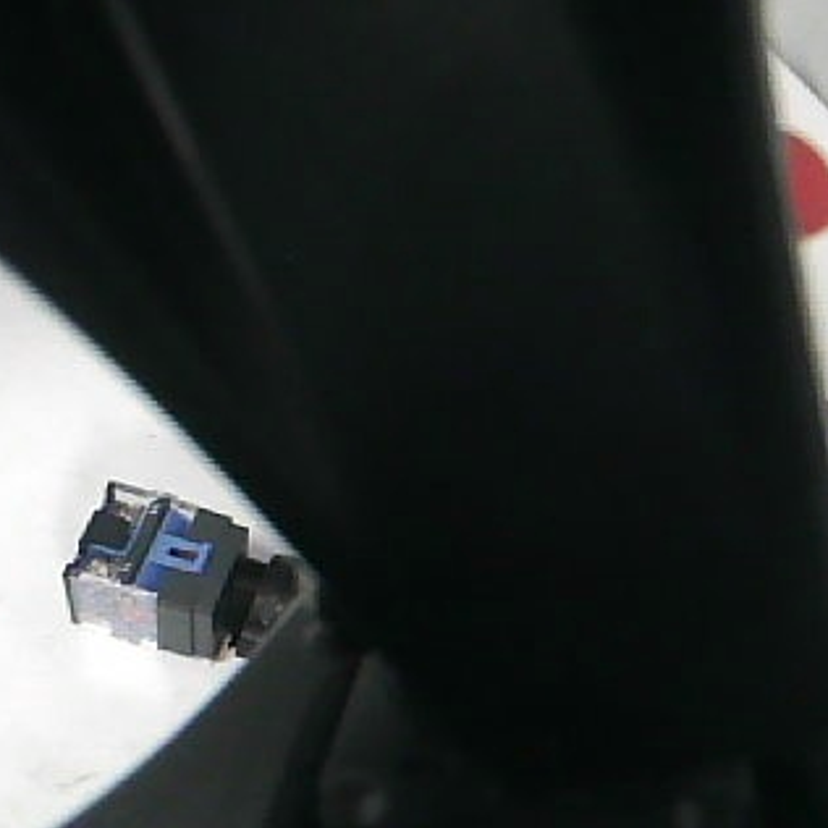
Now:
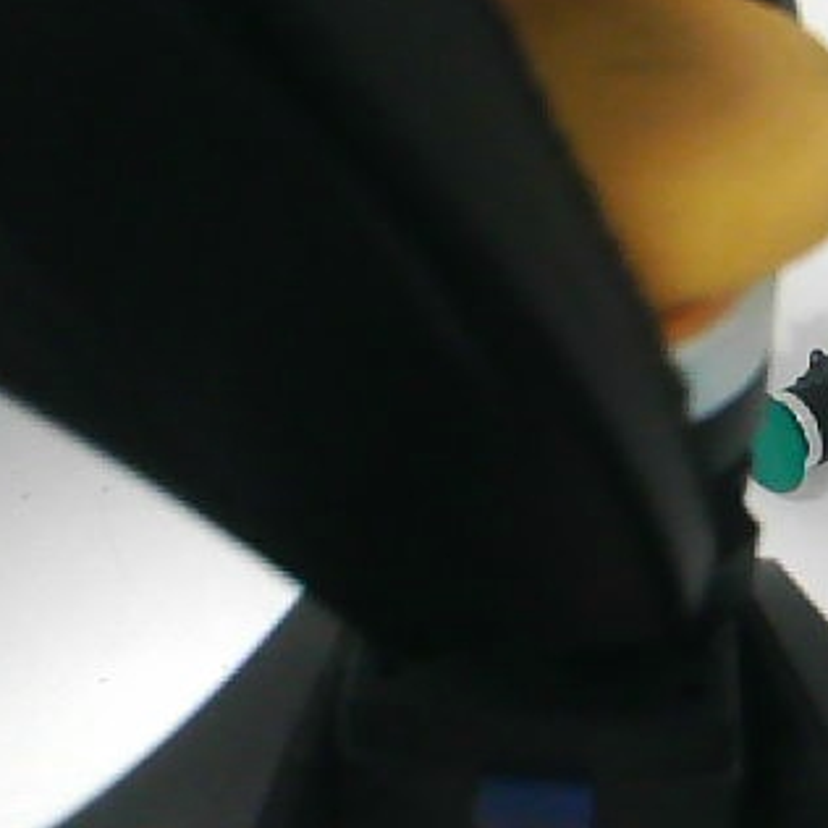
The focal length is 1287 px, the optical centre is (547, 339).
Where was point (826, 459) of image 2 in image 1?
hidden
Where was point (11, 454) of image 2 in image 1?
out of view
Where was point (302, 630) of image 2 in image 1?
on the gripper
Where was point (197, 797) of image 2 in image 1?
on the gripper
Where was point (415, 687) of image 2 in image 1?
on the gripper
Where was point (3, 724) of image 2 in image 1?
out of view
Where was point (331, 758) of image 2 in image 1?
on the gripper
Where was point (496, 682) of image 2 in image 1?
on the gripper
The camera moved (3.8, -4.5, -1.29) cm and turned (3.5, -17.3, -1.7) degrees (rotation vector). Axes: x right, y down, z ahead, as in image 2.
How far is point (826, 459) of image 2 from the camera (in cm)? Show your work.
Match in image 1: hidden, so can't triangulate
Depth ≈ 46.1 cm
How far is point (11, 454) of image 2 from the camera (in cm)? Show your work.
Match in image 1: out of view, so can't triangulate
Depth ≈ 45.6 cm
